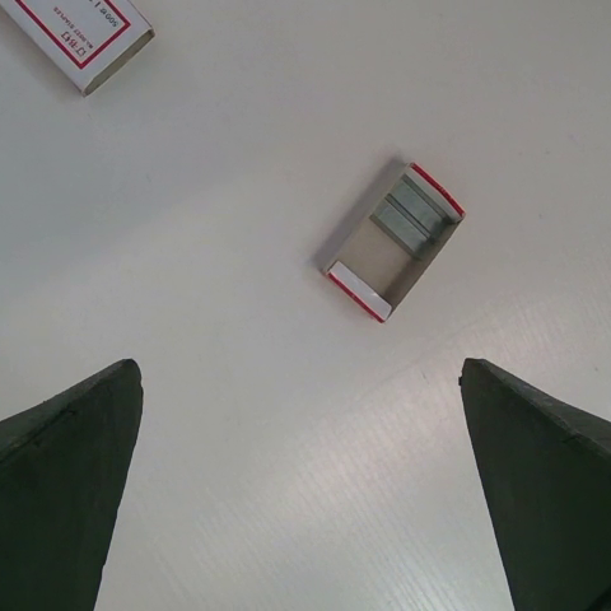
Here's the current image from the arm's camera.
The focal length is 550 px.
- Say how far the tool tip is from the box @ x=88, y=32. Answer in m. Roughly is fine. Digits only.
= 0.16
